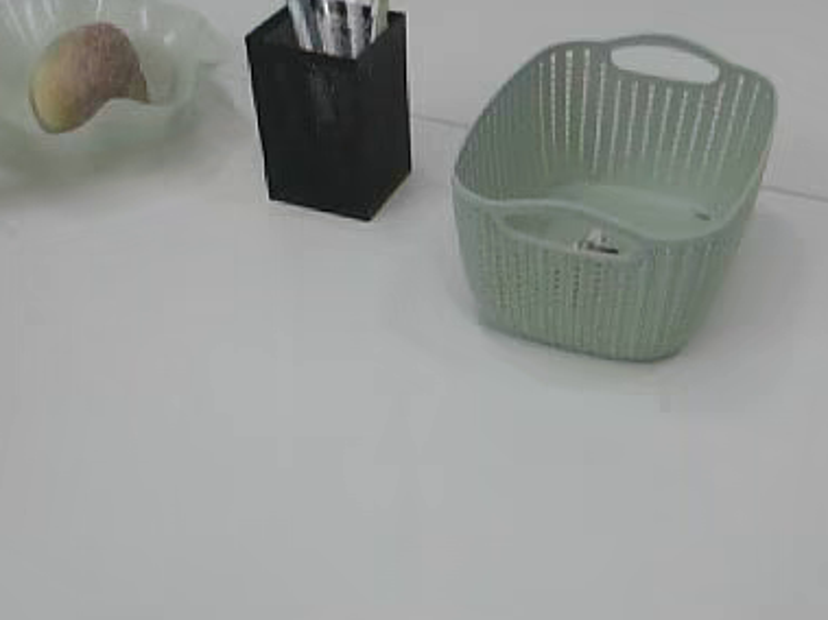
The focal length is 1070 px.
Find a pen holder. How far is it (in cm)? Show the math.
Position in the image: (330, 112)
Edge pixels: (259, 117), (408, 110)
Size in pixels = √((408 - 259)² + (117 - 110)²) = 149 px
Real size ≈ 9.3 cm
Distance = focal length × real size / size in pixels = 1070 × 9.3 / 149 = 66.8 cm
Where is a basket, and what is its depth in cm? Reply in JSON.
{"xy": [608, 182], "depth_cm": 71.9}
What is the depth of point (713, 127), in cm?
67.7
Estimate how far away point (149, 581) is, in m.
0.468
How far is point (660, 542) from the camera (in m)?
0.495
